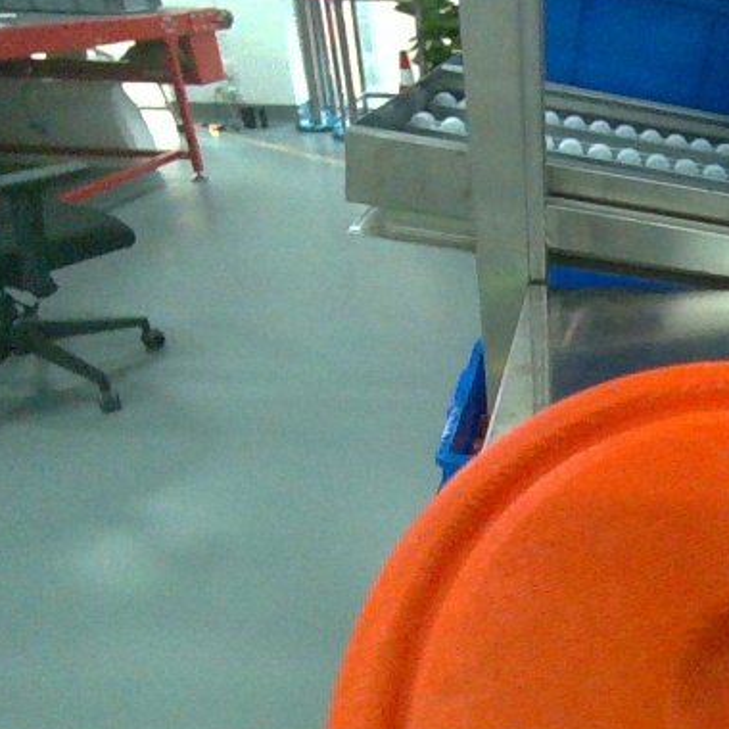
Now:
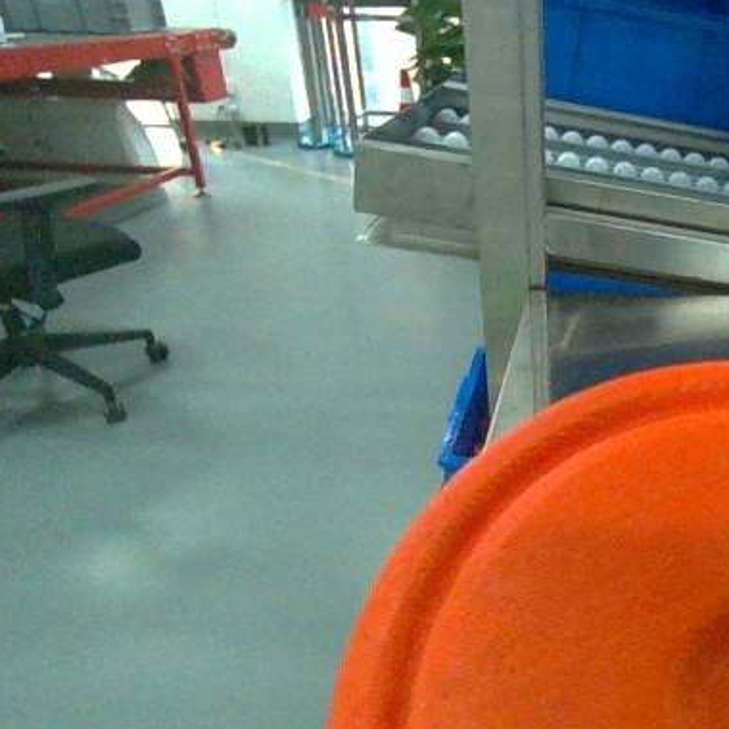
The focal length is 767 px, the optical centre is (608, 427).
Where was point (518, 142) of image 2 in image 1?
[518, 130]
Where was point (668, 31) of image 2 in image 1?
[674, 12]
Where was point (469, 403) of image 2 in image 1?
[467, 398]
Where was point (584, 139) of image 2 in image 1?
[586, 124]
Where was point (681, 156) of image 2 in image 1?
[687, 142]
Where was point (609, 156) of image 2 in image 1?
[612, 142]
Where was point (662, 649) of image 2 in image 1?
moved
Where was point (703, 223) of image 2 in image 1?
[710, 214]
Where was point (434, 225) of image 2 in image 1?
[430, 216]
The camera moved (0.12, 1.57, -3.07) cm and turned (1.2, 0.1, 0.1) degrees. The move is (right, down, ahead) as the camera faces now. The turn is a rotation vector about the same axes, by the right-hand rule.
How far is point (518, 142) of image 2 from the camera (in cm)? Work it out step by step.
Match in image 1: (518, 130)
Lens distortion: small
With the camera's turn undone = (518, 130) rotated by (-1.2, -0.1, -0.1) degrees = (517, 148)
Disparity in y = 148 − 142 = 6 px, too small to triangulate
Estimated depth ≈ 69.7 cm
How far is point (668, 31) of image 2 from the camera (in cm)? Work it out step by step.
Match in image 1: (674, 12)
Lens distortion: small
With the camera's turn undone = (674, 12) rotated by (-1.2, -0.1, -0.1) degrees = (671, 32)
Disparity in x = 671 − 668 = 3 px, too small to triangulate
Estimated depth ≈ 116.1 cm
